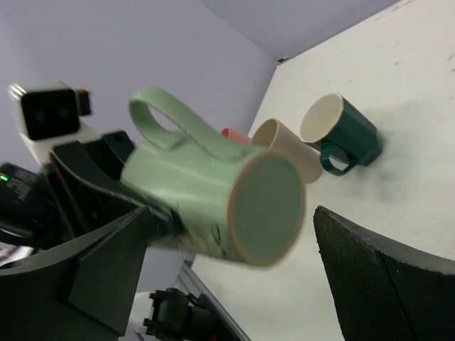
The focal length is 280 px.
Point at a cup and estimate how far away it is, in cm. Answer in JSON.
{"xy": [334, 127], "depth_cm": 37.2}
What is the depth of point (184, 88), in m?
0.836
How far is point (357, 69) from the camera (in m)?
0.559
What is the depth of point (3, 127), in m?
0.654
